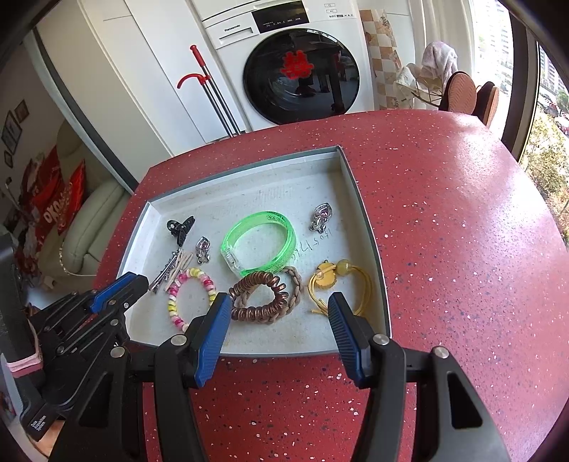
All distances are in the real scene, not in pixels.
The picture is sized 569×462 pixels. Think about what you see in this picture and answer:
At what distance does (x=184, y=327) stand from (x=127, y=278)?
7.3cm

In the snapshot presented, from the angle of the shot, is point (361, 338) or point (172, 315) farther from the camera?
point (172, 315)

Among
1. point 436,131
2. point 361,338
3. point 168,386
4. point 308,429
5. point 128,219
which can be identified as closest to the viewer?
point 168,386

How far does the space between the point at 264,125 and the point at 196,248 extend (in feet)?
2.975

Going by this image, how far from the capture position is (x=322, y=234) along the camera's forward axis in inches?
8.22

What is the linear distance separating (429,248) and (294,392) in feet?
0.567

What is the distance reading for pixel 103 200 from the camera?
76.2cm

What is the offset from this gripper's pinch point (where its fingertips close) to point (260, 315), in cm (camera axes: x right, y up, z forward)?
(-1.6, -2.2, 3.9)

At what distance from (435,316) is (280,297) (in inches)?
5.18

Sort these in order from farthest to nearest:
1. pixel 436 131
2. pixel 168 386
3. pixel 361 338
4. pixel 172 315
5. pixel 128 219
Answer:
1. pixel 128 219
2. pixel 436 131
3. pixel 172 315
4. pixel 361 338
5. pixel 168 386

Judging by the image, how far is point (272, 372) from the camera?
15.6 centimetres

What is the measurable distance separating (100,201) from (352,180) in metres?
1.055

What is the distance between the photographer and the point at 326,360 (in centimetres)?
15.0

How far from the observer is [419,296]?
0.500 ft

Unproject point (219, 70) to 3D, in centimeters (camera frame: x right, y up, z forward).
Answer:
(-25.2, 74.3, 70.0)

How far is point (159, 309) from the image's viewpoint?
0.219 m

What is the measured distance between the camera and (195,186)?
0.920ft

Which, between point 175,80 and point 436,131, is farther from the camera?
point 175,80

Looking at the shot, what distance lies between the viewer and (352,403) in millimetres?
125

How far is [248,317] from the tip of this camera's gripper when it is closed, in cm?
5.3

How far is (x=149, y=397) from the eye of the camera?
0.163m

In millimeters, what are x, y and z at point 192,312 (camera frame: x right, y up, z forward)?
(-88, -71, 204)

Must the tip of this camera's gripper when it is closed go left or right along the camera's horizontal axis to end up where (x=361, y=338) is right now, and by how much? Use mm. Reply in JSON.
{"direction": "right", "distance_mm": 31}

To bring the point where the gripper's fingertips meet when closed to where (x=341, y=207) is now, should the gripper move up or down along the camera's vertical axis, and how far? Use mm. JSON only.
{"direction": "up", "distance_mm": 73}

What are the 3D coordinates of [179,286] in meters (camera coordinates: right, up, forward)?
(-0.111, -0.049, 0.225)

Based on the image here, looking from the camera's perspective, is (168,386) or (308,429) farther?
(308,429)

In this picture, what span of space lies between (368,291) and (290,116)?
0.967m
